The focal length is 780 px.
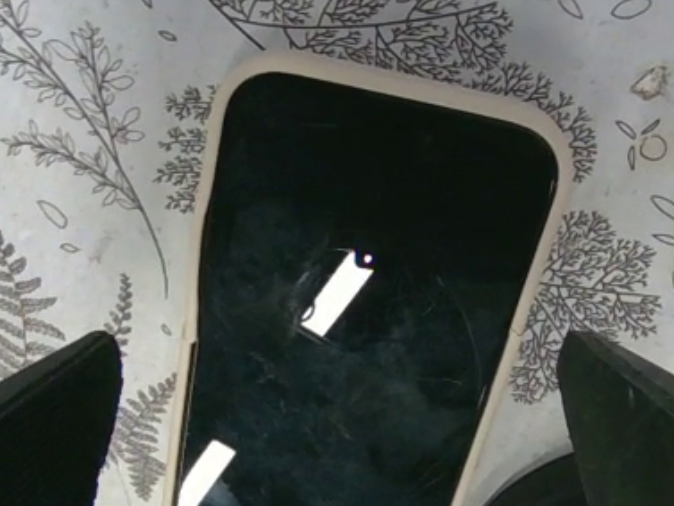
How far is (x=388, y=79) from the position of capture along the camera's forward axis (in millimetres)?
161

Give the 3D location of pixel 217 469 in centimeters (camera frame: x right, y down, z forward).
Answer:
(-3.1, 5.6, 19.9)

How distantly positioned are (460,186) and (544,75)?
0.093ft

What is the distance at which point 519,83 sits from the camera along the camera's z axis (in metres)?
0.16

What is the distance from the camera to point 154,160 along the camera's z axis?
0.18 meters

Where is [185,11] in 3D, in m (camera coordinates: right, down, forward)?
(-0.032, -0.051, 0.163)

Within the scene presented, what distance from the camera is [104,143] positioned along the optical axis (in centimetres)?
17.8

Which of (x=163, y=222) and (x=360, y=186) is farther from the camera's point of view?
(x=163, y=222)

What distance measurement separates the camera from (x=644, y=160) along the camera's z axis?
16.4 centimetres

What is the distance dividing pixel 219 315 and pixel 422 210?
0.175 feet

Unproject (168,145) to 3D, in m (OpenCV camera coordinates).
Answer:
(-0.038, -0.024, 0.176)

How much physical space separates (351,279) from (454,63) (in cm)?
5.1

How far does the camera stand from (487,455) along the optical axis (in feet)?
0.66

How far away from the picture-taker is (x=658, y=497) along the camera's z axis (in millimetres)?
104

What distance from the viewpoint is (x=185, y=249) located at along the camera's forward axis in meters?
0.19

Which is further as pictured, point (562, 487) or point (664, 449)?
point (562, 487)

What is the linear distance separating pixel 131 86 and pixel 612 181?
107mm

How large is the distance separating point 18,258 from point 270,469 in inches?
3.25

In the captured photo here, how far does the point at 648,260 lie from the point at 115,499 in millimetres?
159

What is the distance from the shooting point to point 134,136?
0.579 ft

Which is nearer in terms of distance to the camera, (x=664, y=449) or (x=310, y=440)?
(x=664, y=449)

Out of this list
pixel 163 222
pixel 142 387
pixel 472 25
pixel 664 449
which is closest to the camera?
pixel 664 449

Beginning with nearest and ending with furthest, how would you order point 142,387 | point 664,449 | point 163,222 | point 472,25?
point 664,449 → point 472,25 → point 163,222 → point 142,387
